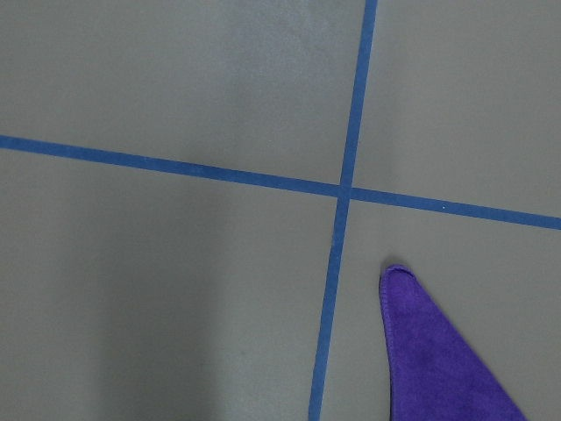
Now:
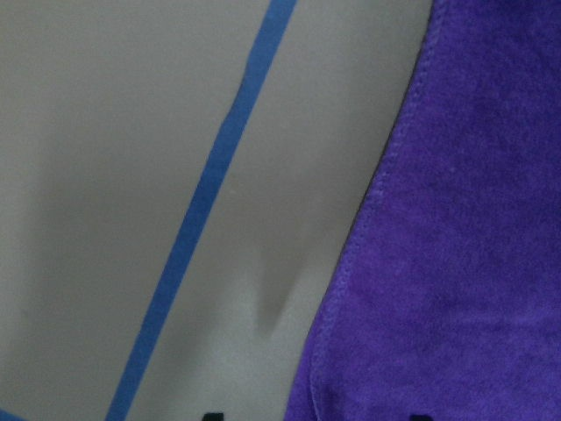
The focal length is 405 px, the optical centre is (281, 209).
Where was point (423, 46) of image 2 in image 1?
[391, 380]
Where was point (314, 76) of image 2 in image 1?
[342, 407]
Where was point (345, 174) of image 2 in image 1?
out of view
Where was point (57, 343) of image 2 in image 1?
out of view
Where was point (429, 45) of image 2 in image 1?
[394, 380]
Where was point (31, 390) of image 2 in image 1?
out of view
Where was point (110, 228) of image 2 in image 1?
out of view
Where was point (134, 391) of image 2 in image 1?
out of view
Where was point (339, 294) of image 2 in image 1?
out of view
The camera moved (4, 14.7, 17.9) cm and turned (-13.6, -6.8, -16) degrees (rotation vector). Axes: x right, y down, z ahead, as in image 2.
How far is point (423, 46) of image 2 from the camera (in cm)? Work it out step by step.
Same point in image 1: (391, 380)
Lens distortion: small
Corrected for the turn = (391, 380) rotated by (13.6, 6.8, 16) degrees = (396, 308)
Shift in y = 308 - 46 = 262 px
Pixels from centre = 308 - 209 = 99 px
Depth = (focal length * move down - pixels from centre * move ahead) / shift = (405 * 14.7 - 99 * 17.9) / 262 = (5953.5 - 1772.1) / 262 = 4181.4 / 262 = 16.0 cm
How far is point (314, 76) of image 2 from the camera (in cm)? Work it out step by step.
Same point in image 1: (342, 407)
Lens distortion: small
Corrected for the turn = (342, 407) rotated by (13.6, 6.8, 16) degrees = (344, 316)
Shift in y = 316 - 76 = 240 px
Pixels from centre = 316 - 209 = 107 px
Depth = (focal length * move down - pixels from centre * move ahead) / shift = (405 * 14.7 - 107 * 17.9) / 240 = (5953.5 - 1915.3) / 240 = 4038.2 / 240 = 16.8 cm
